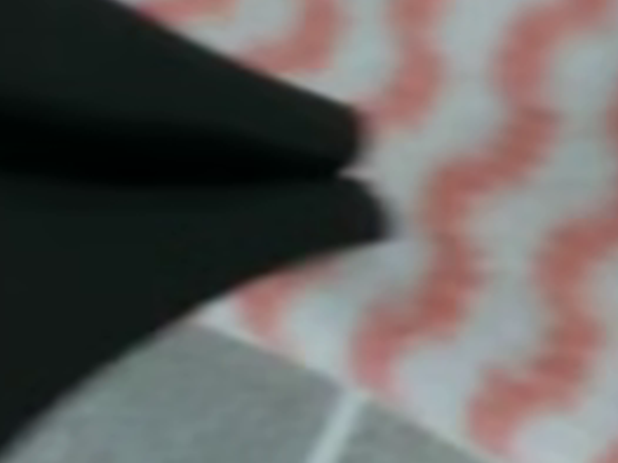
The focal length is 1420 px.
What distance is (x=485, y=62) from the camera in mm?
173

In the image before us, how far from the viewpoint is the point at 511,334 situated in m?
0.17

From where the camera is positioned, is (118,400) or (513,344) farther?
(118,400)

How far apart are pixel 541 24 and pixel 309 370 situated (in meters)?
0.05

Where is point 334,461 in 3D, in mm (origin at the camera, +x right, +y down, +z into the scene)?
(3, 29, 181)

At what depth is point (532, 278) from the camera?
0.17m

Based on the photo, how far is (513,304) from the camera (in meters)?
0.17

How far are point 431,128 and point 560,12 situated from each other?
0.067 ft

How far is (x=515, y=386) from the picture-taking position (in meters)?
0.17

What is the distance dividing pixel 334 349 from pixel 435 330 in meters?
0.01

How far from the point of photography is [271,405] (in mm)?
184

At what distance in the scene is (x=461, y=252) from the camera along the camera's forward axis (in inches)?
6.74

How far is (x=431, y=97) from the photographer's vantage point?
17.4cm

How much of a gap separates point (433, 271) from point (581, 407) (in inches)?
0.92

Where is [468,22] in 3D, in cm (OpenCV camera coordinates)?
(1.9, -2.5, 17.4)

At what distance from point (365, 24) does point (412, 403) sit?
0.05m

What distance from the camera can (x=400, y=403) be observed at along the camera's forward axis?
17.1 centimetres

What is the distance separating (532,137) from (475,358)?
0.03m

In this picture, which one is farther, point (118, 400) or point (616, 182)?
point (118, 400)

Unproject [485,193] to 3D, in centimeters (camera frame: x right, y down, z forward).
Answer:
(2.1, -0.5, 17.1)

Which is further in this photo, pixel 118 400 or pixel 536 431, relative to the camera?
pixel 118 400
